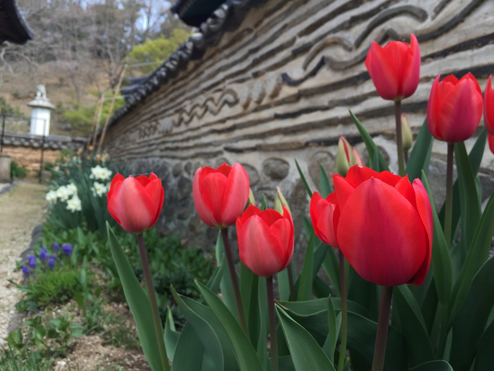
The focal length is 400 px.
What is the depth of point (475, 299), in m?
0.322
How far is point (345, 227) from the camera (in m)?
0.239
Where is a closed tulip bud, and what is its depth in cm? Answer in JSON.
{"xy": [383, 225], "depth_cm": 23.2}
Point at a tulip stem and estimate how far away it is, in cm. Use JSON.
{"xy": [234, 281], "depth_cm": 33.3}
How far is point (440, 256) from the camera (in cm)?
33.6
